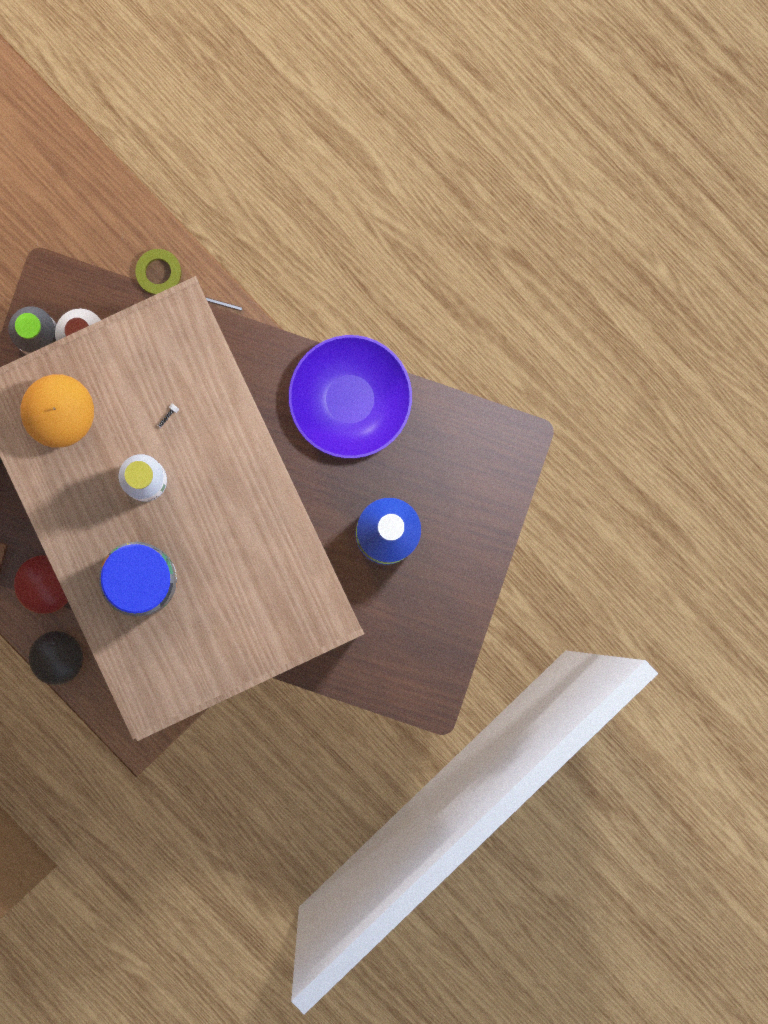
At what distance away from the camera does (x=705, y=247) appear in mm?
4877

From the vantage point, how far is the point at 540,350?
486.8 cm

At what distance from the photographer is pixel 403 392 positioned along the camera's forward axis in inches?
162.40

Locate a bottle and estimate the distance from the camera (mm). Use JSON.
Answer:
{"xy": [31, 329], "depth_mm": 3991}

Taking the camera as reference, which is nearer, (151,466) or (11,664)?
(151,466)

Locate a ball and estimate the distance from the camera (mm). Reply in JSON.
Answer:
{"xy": [56, 658], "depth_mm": 4073}

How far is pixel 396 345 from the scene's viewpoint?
4.864 metres

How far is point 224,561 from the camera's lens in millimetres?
3722

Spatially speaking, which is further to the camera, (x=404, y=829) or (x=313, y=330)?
(x=313, y=330)

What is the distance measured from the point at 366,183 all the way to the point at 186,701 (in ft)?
4.458

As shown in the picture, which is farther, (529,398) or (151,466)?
(529,398)

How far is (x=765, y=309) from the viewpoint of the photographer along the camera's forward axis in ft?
15.998

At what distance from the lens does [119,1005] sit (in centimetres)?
482.6

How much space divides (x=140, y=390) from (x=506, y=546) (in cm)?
62.6

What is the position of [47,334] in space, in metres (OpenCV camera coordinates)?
(-0.405, -0.214, 4.029)

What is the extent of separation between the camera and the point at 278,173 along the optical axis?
486.9 centimetres

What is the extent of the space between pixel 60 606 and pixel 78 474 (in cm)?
40.8

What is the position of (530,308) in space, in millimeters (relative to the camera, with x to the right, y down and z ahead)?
(213, -296, 4870)

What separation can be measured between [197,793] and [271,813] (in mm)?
111
